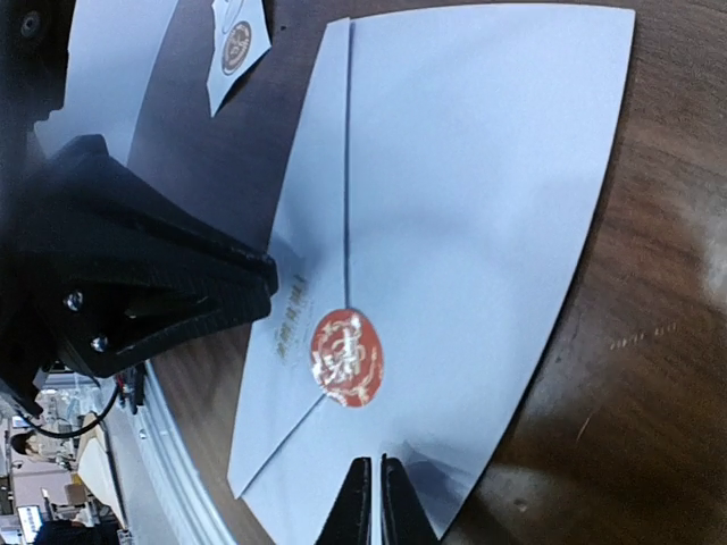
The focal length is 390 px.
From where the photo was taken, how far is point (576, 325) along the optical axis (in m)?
0.072

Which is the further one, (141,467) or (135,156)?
(135,156)

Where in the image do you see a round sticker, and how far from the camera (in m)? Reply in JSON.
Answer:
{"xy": [236, 40], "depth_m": 0.185}

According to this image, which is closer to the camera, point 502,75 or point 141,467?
point 502,75

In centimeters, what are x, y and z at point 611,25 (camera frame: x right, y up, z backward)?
(5.6, 5.6, -6.4)

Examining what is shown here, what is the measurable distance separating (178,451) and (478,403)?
0.251 metres

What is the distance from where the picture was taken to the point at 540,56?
7.7cm

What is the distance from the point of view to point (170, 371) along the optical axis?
248mm

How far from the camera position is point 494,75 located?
0.281ft

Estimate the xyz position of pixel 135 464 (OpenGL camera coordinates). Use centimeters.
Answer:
(-27.8, -23.2, -36.1)

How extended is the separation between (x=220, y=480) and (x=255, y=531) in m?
0.040

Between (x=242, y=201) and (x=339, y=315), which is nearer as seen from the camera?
(x=339, y=315)

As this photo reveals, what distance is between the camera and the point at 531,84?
79 millimetres

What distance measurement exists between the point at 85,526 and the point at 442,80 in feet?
10.146

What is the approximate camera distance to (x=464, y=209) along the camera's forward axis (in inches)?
3.61

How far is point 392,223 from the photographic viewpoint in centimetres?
10.7

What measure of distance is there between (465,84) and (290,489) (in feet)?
0.518

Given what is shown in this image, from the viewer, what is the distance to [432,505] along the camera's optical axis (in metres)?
0.092
